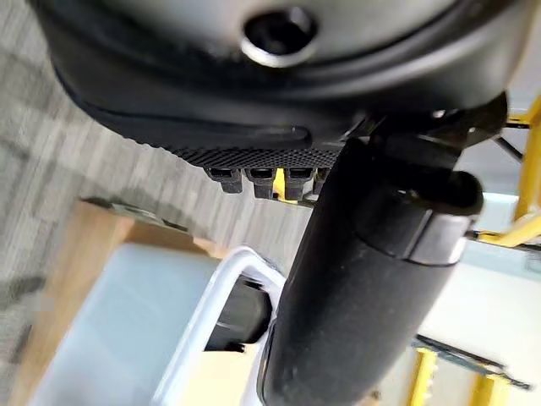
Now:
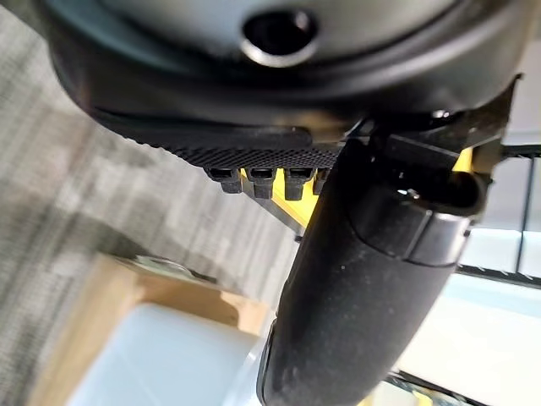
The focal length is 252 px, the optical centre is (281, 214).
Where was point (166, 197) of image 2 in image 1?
[134, 150]
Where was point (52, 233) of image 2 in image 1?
[32, 181]
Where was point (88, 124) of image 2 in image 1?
[54, 78]
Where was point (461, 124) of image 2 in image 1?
on the gripper
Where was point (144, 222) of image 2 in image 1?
[115, 172]
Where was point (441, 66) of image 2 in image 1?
on the gripper
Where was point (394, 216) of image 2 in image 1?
on the gripper
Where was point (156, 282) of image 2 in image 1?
[134, 223]
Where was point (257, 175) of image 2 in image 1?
on the gripper
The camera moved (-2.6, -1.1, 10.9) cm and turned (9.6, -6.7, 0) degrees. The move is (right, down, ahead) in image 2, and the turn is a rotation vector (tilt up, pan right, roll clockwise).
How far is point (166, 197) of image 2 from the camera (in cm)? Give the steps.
In image 1: (134, 150)
Lens distortion: small
Corrected for the turn = (134, 150) rotated by (-9.6, 6.7, 0) degrees = (174, 196)
Shift in x = 174 - 166 = 8 px, too small to triangulate
Depth ~ 62.8 cm
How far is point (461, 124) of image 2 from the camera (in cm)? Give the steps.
In image 1: it moves with the camera, so can't triangulate
Depth ~ 5.7 cm
